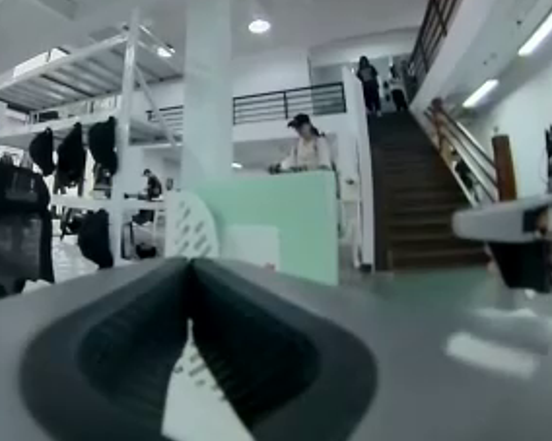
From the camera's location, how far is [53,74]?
140.4 centimetres

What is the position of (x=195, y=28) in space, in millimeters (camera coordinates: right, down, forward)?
(-448, -1168, 1487)

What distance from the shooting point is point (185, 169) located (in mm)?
1522

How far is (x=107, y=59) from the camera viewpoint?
131.5 cm

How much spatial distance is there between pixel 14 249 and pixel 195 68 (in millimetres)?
1326

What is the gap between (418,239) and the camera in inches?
144.74

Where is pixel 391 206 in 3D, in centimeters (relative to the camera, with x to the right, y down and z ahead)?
(141.7, -11.8, 378.8)

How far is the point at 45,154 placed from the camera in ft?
4.032

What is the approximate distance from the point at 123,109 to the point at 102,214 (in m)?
0.476

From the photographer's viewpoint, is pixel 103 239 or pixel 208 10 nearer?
pixel 103 239

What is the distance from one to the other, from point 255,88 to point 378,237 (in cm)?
567.3

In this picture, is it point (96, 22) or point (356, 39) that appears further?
point (356, 39)

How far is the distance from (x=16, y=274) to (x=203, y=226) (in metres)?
0.862

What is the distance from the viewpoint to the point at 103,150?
3.497ft

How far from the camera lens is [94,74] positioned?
58.94 inches

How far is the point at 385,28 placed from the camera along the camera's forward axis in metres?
6.165

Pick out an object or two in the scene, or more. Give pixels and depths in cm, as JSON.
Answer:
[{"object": "folder", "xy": [282, 224], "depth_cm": 37.8}]
